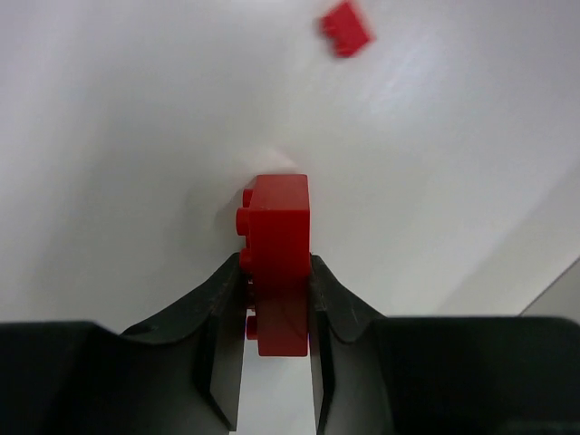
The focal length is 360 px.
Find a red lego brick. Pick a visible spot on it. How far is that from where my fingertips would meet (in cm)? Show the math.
Where the fingertips would meet: at (277, 262), depth ≈ 14.9 cm
Red lego brick: at (273, 219), depth ≈ 11.0 cm
Ahead = object depth - fingertip depth = 11.0 - 14.9 = -3.9 cm
Right of the fingertips ≈ 0.1 cm
Down from the fingertips ≈ -1.8 cm
Distance = √(ahead² + right² + down²) = √((-3.9)² + 0.1² + (-1.8)²) = 4.3 cm
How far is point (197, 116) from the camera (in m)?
0.122
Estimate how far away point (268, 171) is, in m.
0.137
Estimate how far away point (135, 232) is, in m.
0.137
